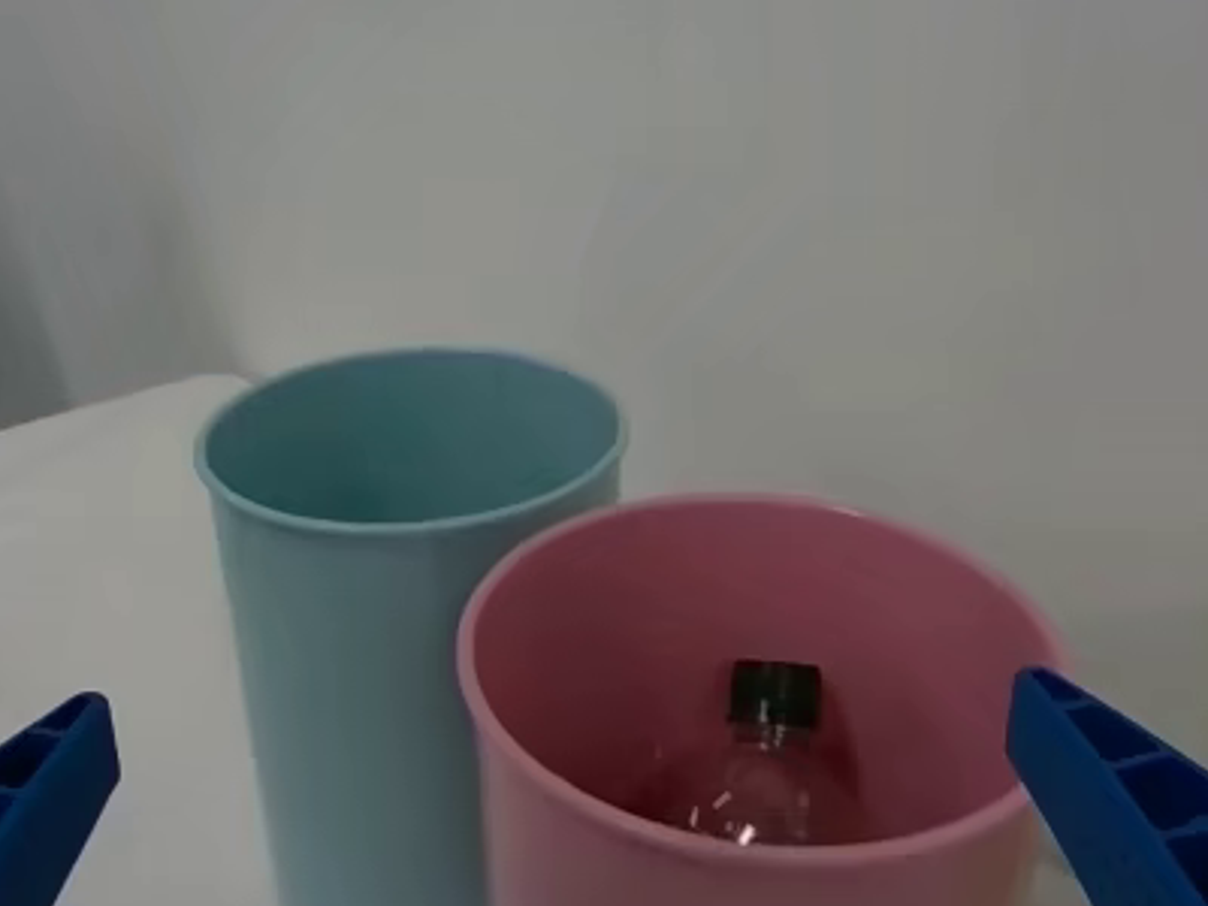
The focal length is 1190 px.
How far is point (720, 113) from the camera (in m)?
0.56
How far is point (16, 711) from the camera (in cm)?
63.7
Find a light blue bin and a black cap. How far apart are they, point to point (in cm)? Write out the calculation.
Light blue bin: at (354, 536), depth: about 38.2 cm
Black cap: at (750, 690), depth: about 38.9 cm
Difference in the image plane: about 13.8 cm
Depth difference = 38.9 - 38.2 = 0.7 cm
Total distance = sqrt(difference in the image plane^2 + depth difference^2) = sqrt(13.8^2 + 0.7^2) = 13.8 cm
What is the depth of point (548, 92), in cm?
65.6
